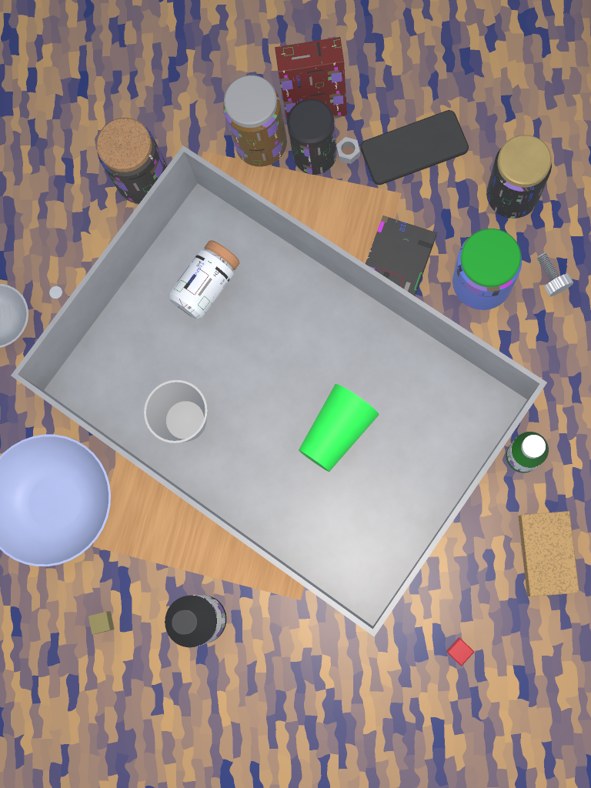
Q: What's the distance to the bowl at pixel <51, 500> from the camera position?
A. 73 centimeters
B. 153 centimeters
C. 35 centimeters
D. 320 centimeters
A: B. 153 centimeters
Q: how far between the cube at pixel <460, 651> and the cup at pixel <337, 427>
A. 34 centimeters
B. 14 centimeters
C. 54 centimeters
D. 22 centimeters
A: A. 34 centimeters
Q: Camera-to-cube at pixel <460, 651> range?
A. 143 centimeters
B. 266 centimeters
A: A. 143 centimeters
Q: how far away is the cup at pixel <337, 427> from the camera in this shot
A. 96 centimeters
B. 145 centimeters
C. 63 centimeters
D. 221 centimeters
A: B. 145 centimeters
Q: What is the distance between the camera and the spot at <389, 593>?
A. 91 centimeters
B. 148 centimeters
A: B. 148 centimeters
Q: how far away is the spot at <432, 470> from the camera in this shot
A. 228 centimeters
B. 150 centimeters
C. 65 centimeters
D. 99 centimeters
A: B. 150 centimeters
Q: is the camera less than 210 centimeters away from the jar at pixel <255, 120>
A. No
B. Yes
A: B. Yes
